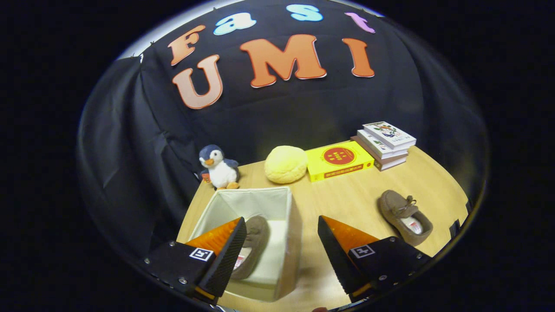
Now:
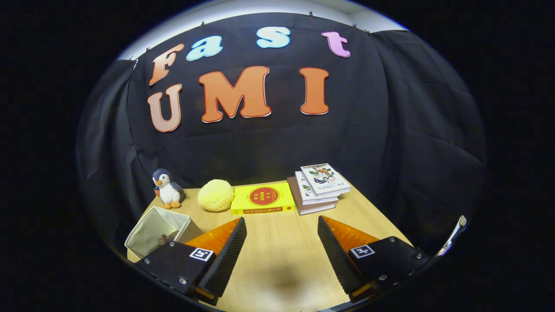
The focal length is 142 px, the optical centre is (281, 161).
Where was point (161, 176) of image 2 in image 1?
[212, 152]
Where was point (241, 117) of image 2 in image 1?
[296, 79]
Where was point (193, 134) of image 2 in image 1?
[240, 103]
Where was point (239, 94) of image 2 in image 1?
[291, 57]
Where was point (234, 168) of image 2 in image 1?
[292, 134]
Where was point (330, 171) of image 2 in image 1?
[391, 127]
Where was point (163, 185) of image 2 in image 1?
[215, 164]
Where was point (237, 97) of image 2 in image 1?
[289, 60]
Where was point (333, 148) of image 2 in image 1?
[382, 109]
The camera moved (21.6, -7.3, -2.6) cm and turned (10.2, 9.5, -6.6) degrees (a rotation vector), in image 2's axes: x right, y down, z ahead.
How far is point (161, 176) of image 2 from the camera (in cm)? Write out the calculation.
In image 1: (212, 152)
Lens distortion: too large to triangulate
Estimated depth: about 48.3 cm
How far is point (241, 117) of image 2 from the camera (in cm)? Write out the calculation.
In image 1: (296, 79)
Lens distortion: too large to triangulate
Estimated depth: about 66.3 cm
